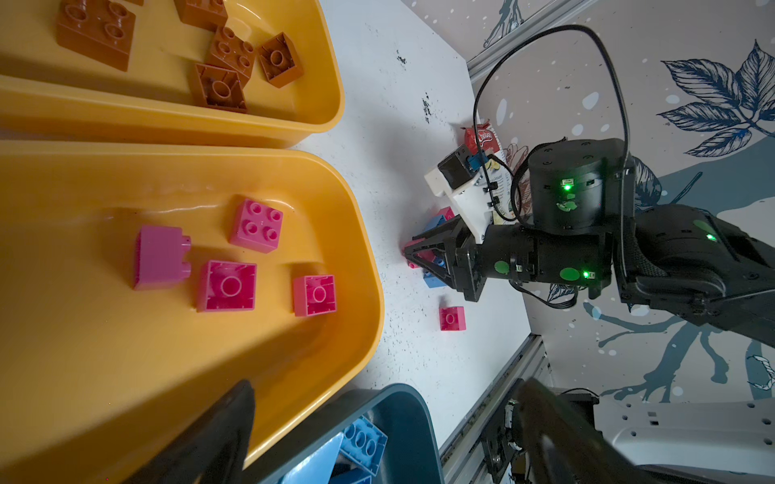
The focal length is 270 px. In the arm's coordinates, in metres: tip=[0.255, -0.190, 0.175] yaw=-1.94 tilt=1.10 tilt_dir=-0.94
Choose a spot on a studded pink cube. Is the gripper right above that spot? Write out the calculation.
Studded pink cube: pixel (256, 220)
Spot straight below the gripper: (225, 371)
Offset right in the picture ≈ -0.005 m (measured in the arm's xy plane; from this camera angle, the point appears right of the landing spot)
Offset up in the picture ≈ 0.103 m
Picture right, in the arm's axes = (cos(yaw), sin(yaw)) = (cos(-1.94), sin(-1.94)) = (-0.361, -0.933)
Picture up, in the arm's axes = (-sin(yaw), cos(yaw)) = (0.933, -0.361)
Move = offset right × picture right + offset up × picture up = -0.005 × (-0.361, -0.933) + 0.103 × (0.933, -0.361) = (0.098, -0.033) m
Goal = tip + move = (0.255, -0.190) + (0.098, -0.033) = (0.353, -0.223) m
Length of the move = √(0.098² + (-0.033)²) = 0.103 m
Lined up (within 0.02 m)? 0.103 ≥ 0.02, so no
